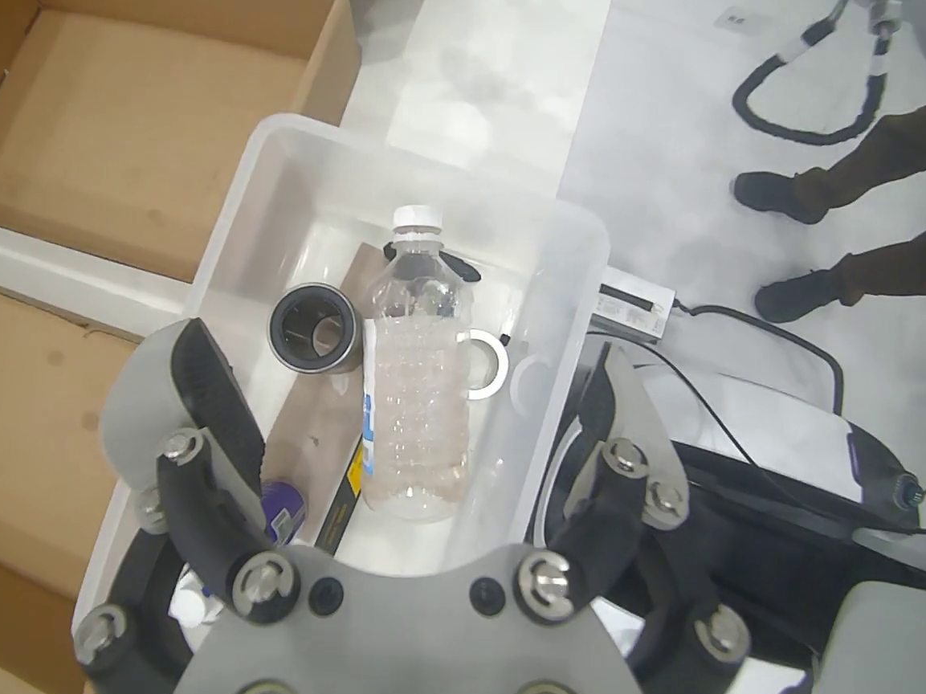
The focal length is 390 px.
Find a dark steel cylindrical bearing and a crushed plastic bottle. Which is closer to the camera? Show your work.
Dark steel cylindrical bearing: at (314, 329), depth ≈ 24.2 cm
Crushed plastic bottle: at (414, 382), depth ≈ 20.6 cm
Comparison: 20.6 < 24.2
Closer: crushed plastic bottle
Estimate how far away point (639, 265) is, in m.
1.01
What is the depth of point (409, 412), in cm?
20.7
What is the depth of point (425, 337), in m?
0.20
